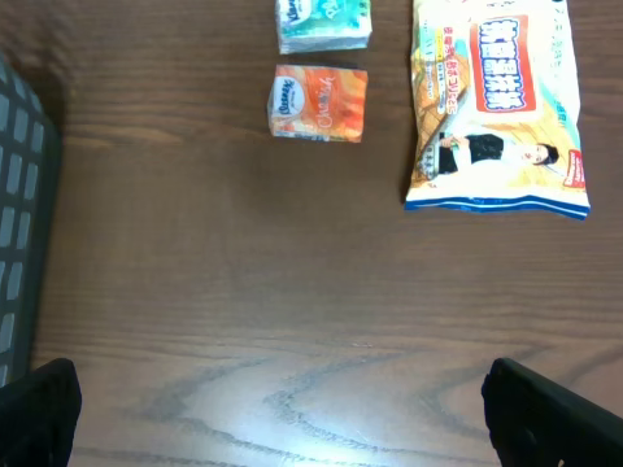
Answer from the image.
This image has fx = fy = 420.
In this photo, the way the small teal-green packet @ <321, 25> must go, left or right, to reach the red label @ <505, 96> is right.
compared to the red label, the small orange packet @ <318, 92> is more to the left in this shot.
The red label is the target; the vertical direction the small teal-green packet @ <321, 25> needs to travel in the image is down.
